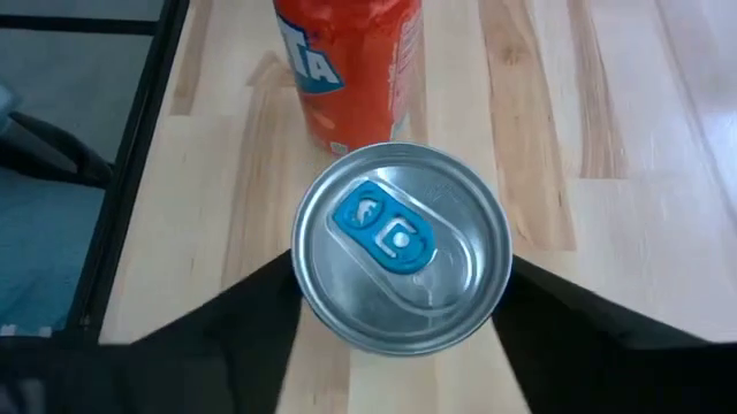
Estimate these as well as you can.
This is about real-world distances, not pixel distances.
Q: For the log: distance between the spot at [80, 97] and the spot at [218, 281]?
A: Approx. 142.5 cm.
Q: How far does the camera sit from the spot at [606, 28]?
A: Approx. 28.4 cm.
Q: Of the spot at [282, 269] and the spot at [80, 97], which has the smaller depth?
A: The spot at [282, 269].
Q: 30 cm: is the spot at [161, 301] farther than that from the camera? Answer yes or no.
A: No.
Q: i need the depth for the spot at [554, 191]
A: Approx. 23.6 cm.
